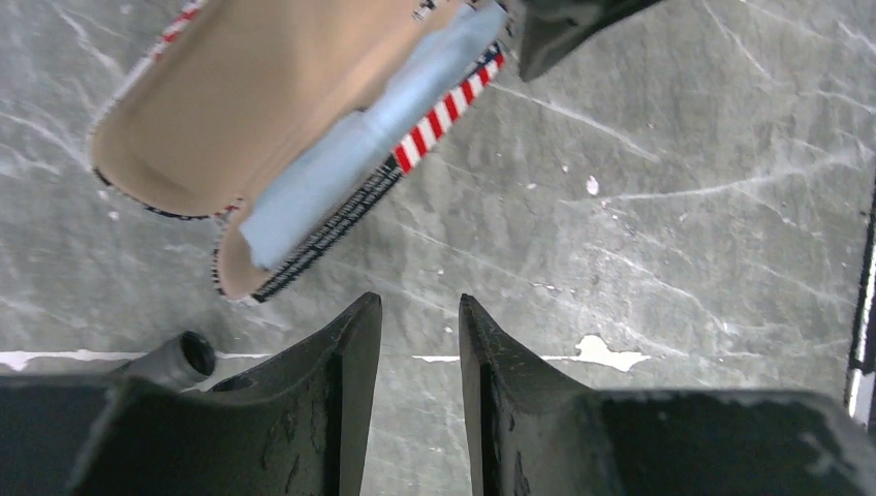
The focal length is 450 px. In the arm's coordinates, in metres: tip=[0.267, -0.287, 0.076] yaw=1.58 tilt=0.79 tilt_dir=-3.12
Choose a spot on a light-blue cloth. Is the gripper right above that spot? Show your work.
Light-blue cloth: at (317, 181)
Spot straight below the gripper: (426, 273)
Error right in the picture ≈ -0.042 m
Error up in the picture ≈ 0.041 m
Picture right, in the arm's axes = (cos(yaw), sin(yaw)) = (cos(1.58), sin(1.58)) = (-0.009, 1.000)
Picture up, in the arm's axes = (-sin(yaw), cos(yaw)) = (-1.000, -0.009)
Move = error right × picture right + error up × picture up = -0.042 × (-0.009, 1.000) + 0.041 × (-1.000, -0.009) = (-0.041, -0.042) m
Target = tip + move = (0.267, -0.287) + (-0.041, -0.042) = (0.226, -0.329) m
Length of the move = √((-0.041)² + (-0.042)²) = 0.059 m
Lined up (within 0.02 m)? 0.059 ≥ 0.02, so no
